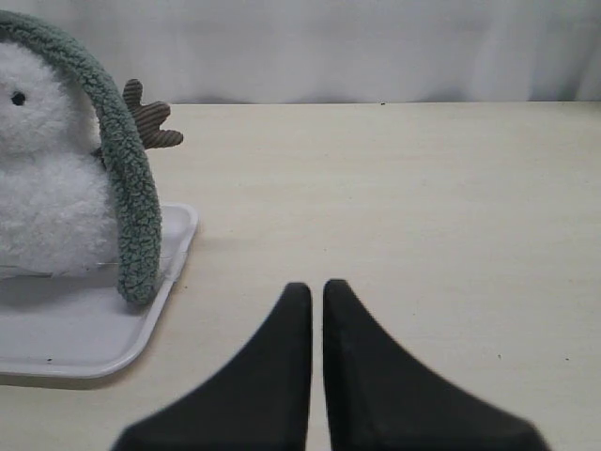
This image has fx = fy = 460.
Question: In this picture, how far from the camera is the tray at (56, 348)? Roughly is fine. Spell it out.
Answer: thirty-three centimetres

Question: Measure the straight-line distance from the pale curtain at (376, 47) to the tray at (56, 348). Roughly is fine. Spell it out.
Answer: fifty-six centimetres

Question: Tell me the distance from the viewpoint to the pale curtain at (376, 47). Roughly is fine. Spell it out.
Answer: sixty-eight centimetres

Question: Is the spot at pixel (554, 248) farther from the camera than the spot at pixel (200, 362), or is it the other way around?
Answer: the spot at pixel (554, 248)

